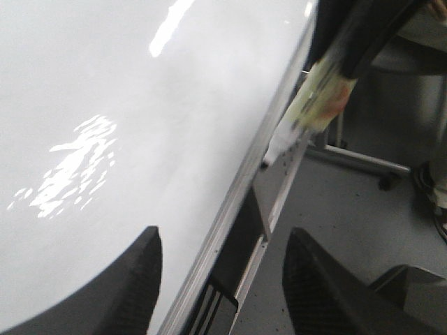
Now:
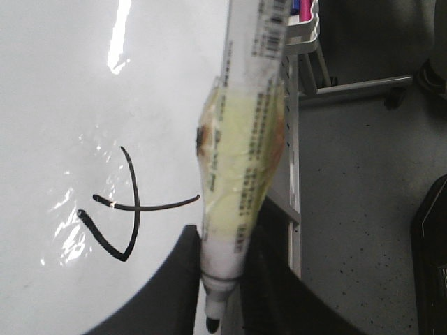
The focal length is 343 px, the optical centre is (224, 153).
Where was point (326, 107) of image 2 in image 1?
[328, 164]
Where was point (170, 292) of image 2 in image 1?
on the gripper
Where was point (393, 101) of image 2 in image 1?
[386, 184]
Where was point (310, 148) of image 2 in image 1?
[300, 193]
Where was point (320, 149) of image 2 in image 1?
[308, 198]
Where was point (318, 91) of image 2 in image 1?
[326, 146]
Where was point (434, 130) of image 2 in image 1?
[411, 222]
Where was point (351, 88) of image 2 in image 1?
[356, 158]
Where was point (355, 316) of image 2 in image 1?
out of view
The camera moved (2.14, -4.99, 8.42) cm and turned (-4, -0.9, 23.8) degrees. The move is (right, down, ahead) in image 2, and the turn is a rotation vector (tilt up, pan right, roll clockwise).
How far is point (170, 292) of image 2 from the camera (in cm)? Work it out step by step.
In image 1: it moves with the camera, so can't triangulate
Depth by eye ~ 7.4 cm
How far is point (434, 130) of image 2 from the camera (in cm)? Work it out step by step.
In image 1: (411, 222)
Lens distortion: small
With the camera's turn undone = (411, 222) rotated by (4, 0.9, -23.8) degrees = (424, 116)
Parallax in y = 116 - 130 = -14 px
Pixels from centre = 116 - 153 = -37 px
Depth = (focal length * move down - pixels from centre * move ahead) / parallax = (343 * (-4.99) - (-37) * 8.42) / (-14) = (-1711.57 - (-311.54)) / (-14) = -1400.03 / (-14) = 100.0 cm
